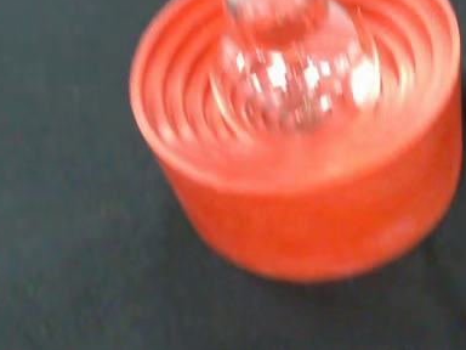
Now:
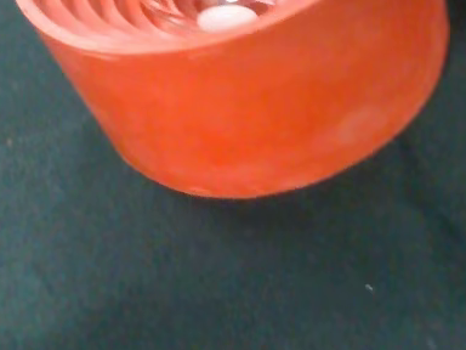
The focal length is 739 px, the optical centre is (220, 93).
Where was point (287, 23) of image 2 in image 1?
[358, 177]
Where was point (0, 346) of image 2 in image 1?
out of view
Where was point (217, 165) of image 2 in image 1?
[287, 258]
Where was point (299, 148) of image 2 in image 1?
[351, 249]
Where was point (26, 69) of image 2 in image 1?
[109, 143]
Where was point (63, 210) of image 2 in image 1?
[155, 277]
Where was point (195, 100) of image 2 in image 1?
[282, 220]
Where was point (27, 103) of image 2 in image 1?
[113, 176]
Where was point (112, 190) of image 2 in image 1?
[194, 262]
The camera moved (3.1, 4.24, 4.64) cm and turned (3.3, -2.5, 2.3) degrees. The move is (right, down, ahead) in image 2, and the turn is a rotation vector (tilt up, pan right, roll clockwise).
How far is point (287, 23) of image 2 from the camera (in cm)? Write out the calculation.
Match in image 1: (358, 177)
Lens distortion: small
Without the rotation = (358, 177) rotated by (-3.3, 2.5, -2.3) degrees = (397, 215)
Shift in y = 215 − 23 = 192 px
Pixels from centre = 215 − 93 = 122 px
Depth = (focal length × move down − pixels from centre × move ahead) / shift = (739 × 4.24 − 122 × 4.64) / 192 = (3133.36 − 566.08) / 192 = 2567.28 / 192 = 13.4 cm
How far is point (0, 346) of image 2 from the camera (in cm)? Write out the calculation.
Match in image 1: out of view, so can't triangulate
Depth ≈ 16.4 cm
